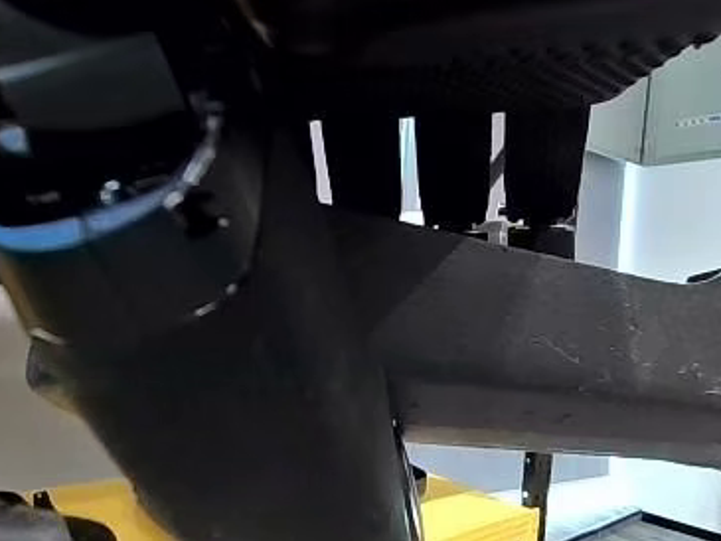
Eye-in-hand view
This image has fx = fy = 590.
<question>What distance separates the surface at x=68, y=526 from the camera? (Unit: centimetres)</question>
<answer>14.5 centimeters</answer>
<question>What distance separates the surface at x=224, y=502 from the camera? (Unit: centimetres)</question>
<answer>7.0 centimeters</answer>
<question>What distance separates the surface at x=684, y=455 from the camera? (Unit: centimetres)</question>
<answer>10.8 centimeters</answer>
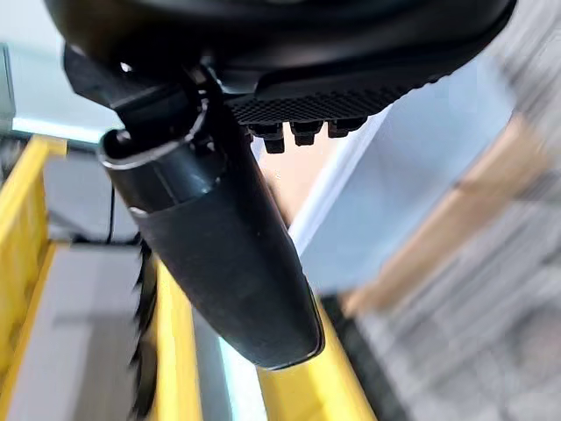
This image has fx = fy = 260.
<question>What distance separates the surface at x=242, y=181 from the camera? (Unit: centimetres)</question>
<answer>6.3 centimeters</answer>
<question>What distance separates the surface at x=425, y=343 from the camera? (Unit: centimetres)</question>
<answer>66.7 centimeters</answer>
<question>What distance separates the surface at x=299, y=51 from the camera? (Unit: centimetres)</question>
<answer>4.6 centimeters</answer>
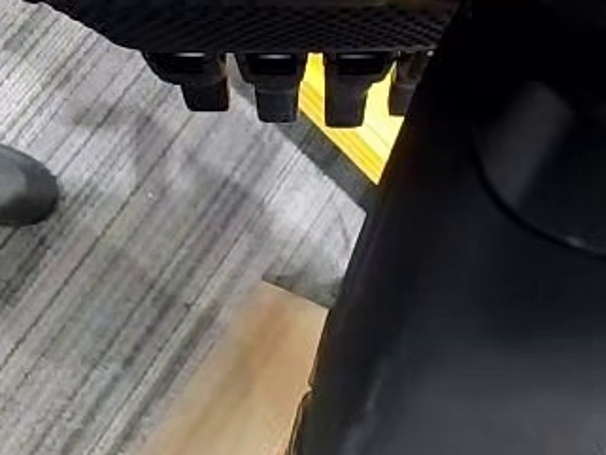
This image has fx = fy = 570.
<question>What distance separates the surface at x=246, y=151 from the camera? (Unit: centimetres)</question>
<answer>59.4 centimeters</answer>
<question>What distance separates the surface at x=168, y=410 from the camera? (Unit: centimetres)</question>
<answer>58.6 centimeters</answer>
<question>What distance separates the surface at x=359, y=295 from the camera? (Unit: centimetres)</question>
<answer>6.1 centimeters</answer>
